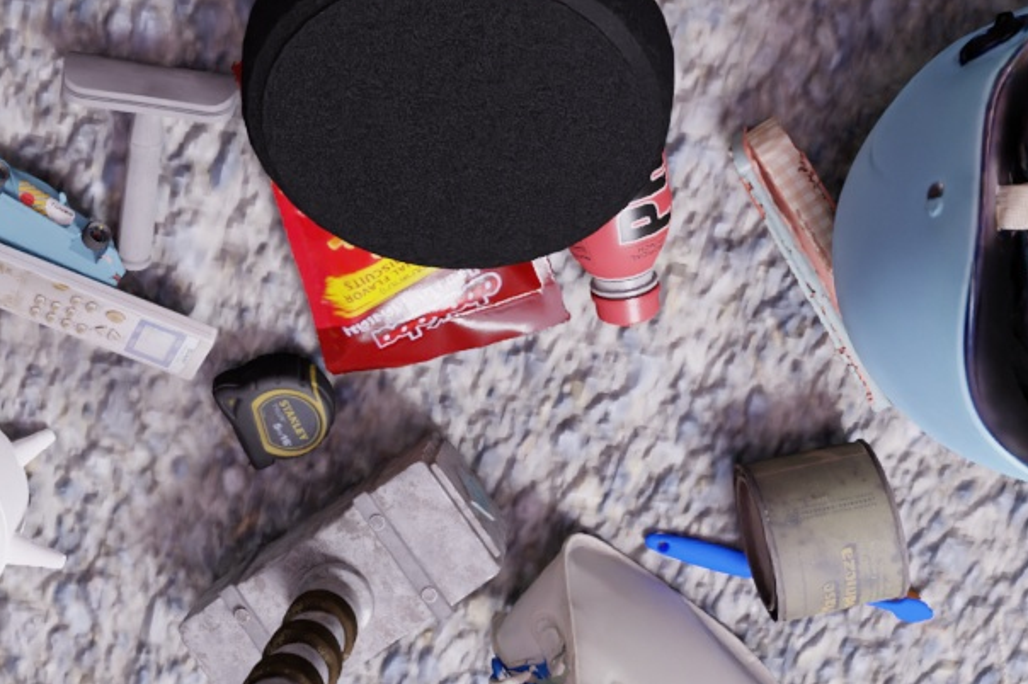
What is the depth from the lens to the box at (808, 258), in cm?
85.1
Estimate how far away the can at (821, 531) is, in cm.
87.8
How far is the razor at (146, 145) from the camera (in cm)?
82.2
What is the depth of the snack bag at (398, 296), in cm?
83.5
